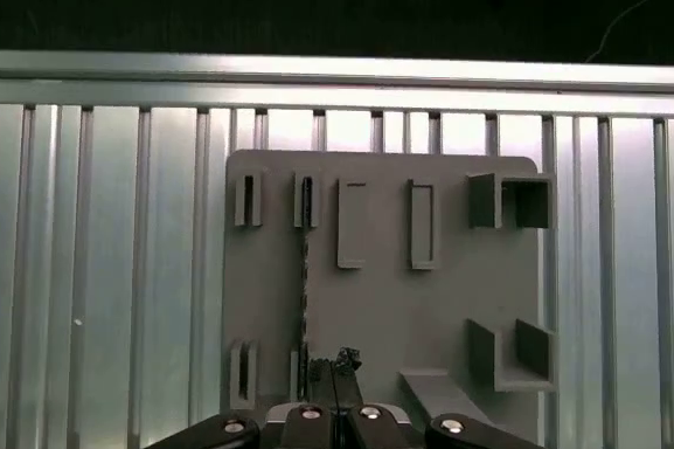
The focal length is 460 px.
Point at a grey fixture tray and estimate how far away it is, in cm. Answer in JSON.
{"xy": [423, 250], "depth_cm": 29.6}
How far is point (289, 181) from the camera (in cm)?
30.7
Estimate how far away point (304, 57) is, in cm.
31.9
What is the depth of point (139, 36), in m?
1.13
